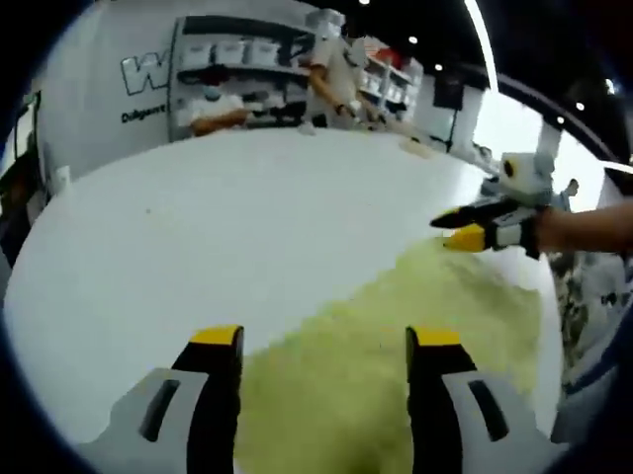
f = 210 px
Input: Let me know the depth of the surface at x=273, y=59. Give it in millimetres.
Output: Around 1560 millimetres
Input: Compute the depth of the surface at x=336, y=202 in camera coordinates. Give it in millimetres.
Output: Around 341 millimetres
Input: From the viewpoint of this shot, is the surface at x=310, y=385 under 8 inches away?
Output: Yes
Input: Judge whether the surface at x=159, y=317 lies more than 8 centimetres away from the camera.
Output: Yes
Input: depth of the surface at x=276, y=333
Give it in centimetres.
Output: Around 13.8 centimetres
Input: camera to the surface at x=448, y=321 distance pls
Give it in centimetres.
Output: Around 16.3 centimetres
